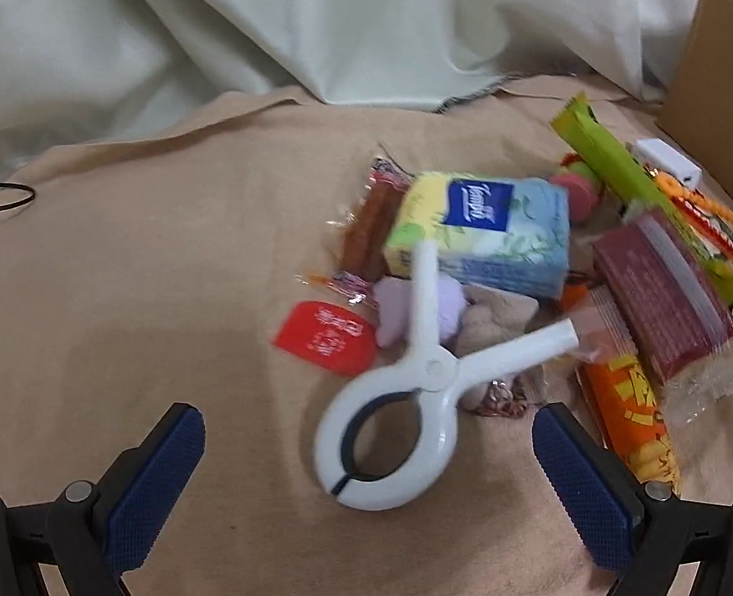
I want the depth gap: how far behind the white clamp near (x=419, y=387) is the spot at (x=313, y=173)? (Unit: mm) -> About 107 millimetres
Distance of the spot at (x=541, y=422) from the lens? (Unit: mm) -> About 101 millimetres
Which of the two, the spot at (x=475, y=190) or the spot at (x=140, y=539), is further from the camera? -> The spot at (x=475, y=190)
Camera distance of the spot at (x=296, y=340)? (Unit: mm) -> About 160 millimetres
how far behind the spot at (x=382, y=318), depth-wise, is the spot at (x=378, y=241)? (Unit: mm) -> About 28 millimetres
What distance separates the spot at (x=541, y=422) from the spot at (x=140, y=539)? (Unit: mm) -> About 108 millimetres
